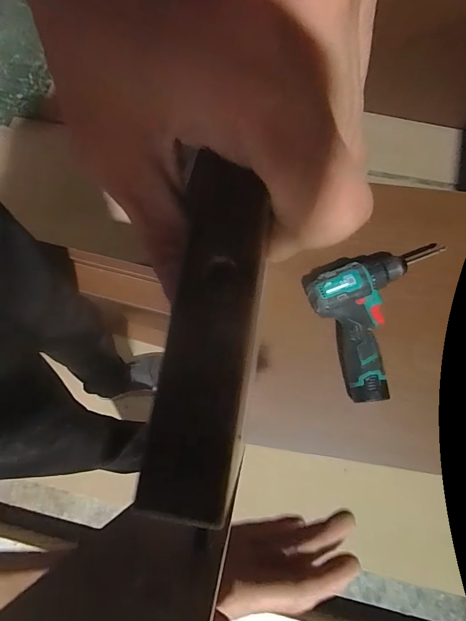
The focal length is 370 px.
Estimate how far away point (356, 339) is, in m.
0.536
